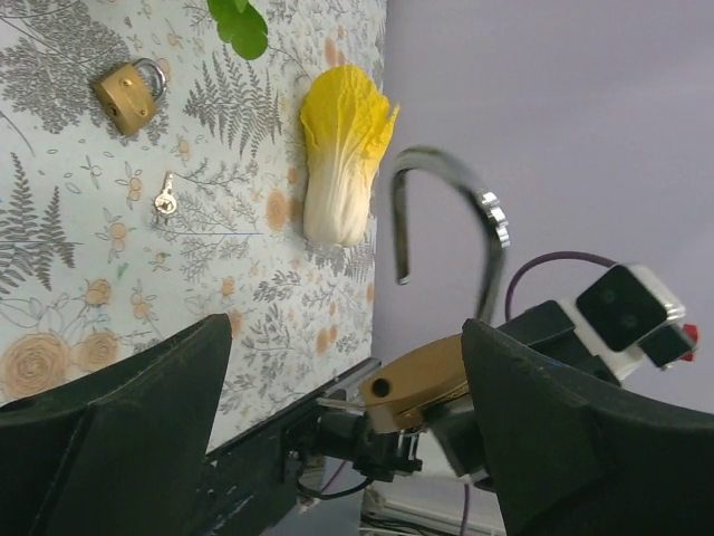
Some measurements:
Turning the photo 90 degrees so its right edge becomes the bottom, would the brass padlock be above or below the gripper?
above
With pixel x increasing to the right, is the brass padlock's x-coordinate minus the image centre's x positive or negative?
negative
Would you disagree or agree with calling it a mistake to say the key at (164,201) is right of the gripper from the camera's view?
agree
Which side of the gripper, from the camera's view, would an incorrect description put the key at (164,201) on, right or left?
right
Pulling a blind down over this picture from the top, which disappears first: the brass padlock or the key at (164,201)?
the brass padlock
